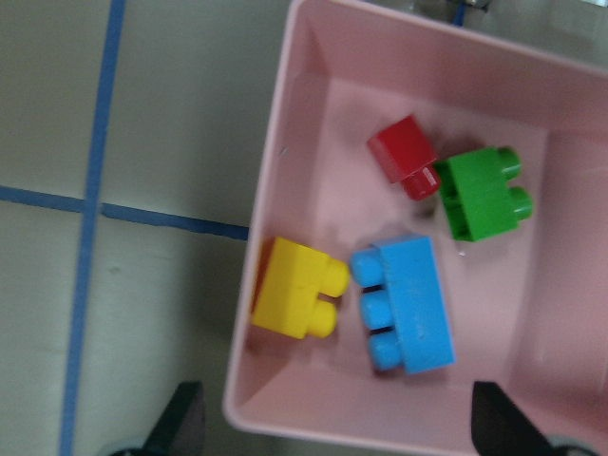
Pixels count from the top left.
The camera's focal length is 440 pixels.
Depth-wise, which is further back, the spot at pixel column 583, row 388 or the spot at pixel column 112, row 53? The spot at pixel column 583, row 388
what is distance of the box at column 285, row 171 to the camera Approximately 13.1 inches
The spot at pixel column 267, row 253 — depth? Approximately 12.0 inches
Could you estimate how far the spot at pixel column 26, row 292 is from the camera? Approximately 12.6 inches
